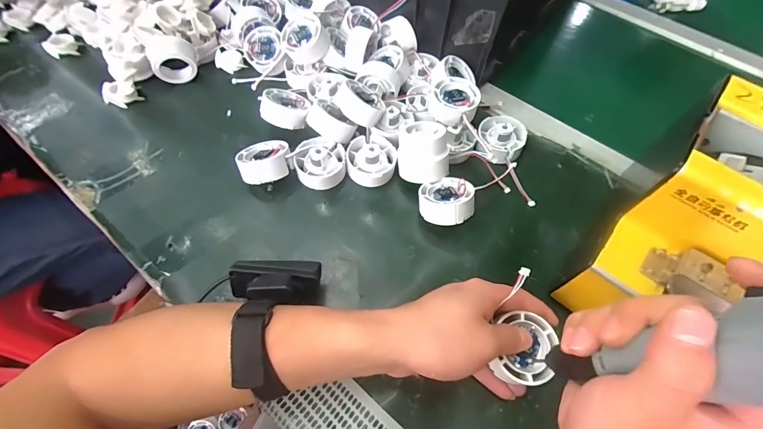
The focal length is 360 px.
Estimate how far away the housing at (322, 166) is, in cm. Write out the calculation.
Endpoints: (291, 163), (345, 163)
True span ≈ 5.8 cm
Span in the image = 345 − 291 = 54 px
Depth = focal length × true span ÷ span in the image = 360 × 5.8 ÷ 54 = 38.7 cm
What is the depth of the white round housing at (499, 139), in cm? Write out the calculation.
Endpoints: (478, 132), (527, 132)
True span ≈ 5.7 cm
Span in the image = 527 − 478 = 49 px
Depth = focal length × true span ÷ span in the image = 360 × 5.7 ÷ 49 = 41.9 cm
